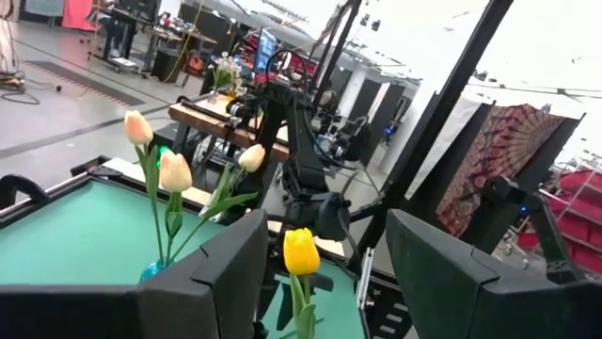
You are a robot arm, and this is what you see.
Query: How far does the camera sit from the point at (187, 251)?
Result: Roughly 67.2 centimeters
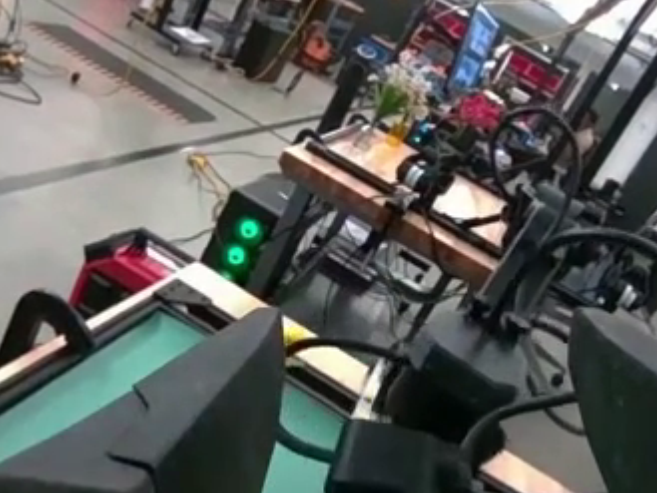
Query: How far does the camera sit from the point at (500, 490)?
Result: Roughly 81.4 centimeters
